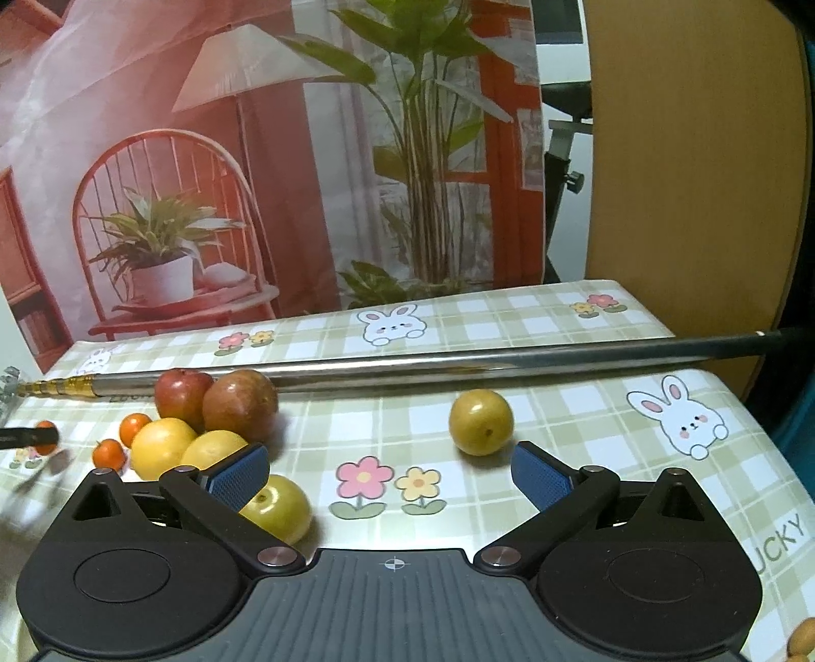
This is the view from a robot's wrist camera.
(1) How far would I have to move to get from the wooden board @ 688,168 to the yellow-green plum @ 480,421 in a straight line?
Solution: 407 millimeters
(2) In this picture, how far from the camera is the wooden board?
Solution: 310 millimeters
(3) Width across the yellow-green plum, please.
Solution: 46 millimeters
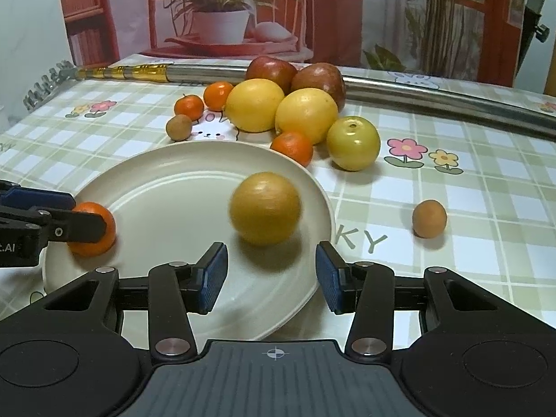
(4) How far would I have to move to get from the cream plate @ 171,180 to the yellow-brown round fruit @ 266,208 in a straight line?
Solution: 123 millimeters
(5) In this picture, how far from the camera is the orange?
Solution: 202 millimeters
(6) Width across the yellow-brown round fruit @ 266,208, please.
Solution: 44 millimeters
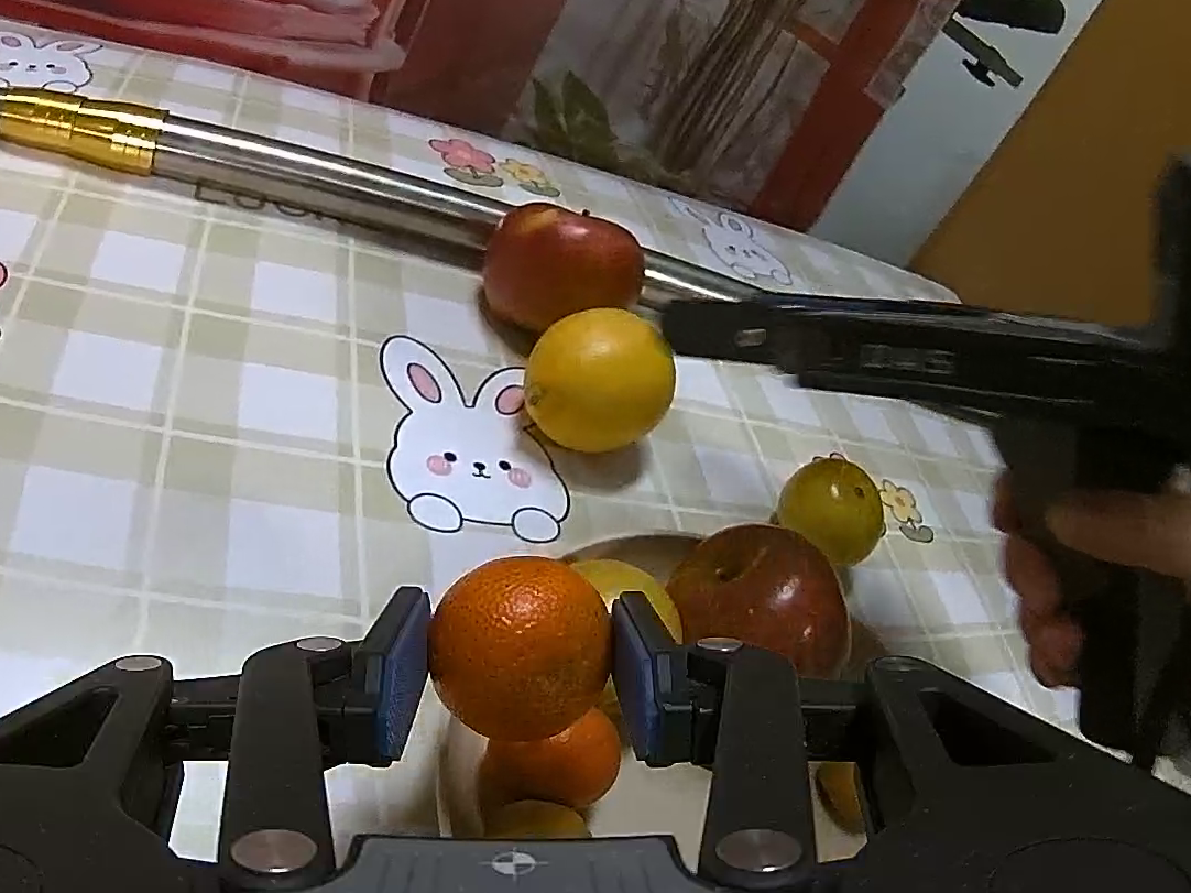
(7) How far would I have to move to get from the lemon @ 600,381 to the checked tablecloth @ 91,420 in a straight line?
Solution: 178 millimeters
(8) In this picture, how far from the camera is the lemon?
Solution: 299 millimeters
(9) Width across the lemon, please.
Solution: 58 millimeters
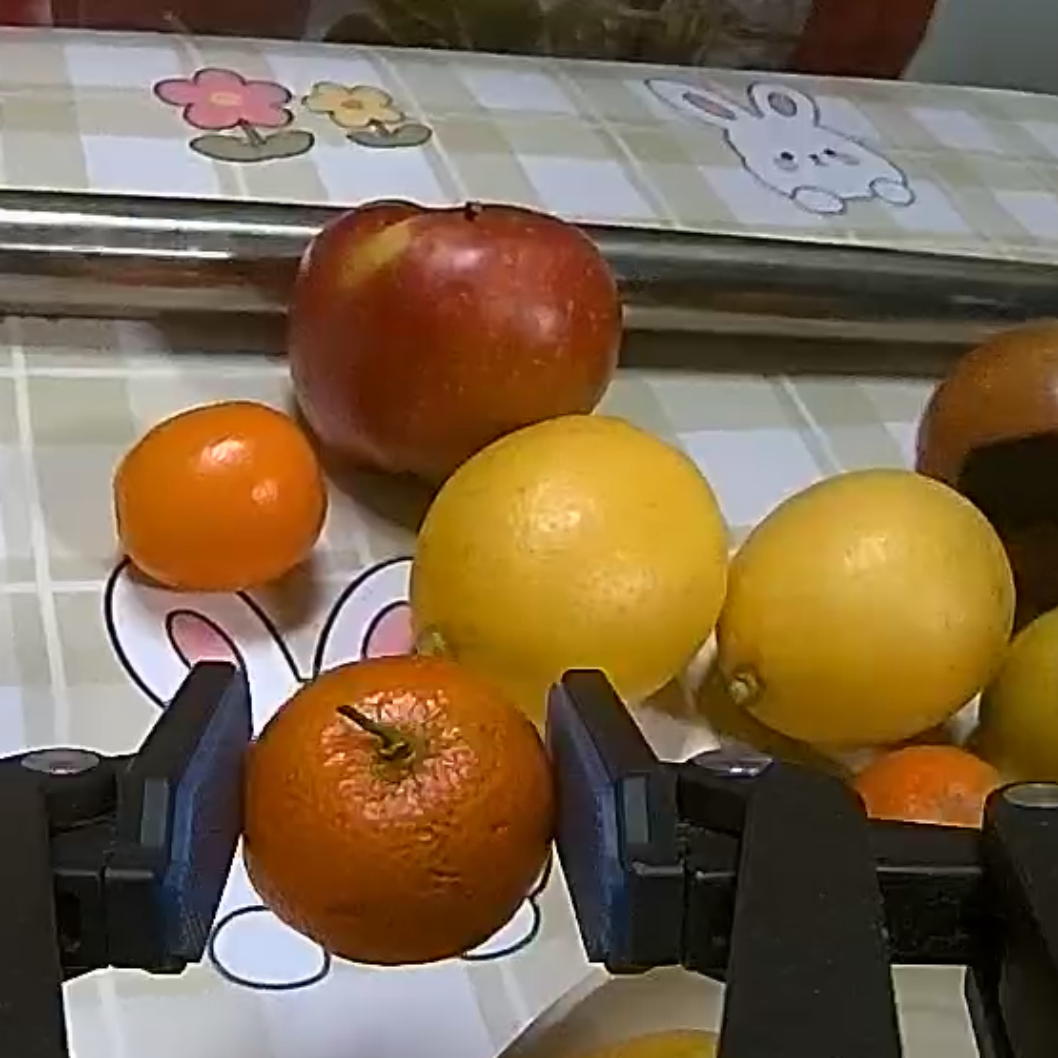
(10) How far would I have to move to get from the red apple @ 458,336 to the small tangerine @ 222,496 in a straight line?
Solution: 55 millimeters
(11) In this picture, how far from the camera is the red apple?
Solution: 274 millimeters
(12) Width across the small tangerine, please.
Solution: 40 millimeters
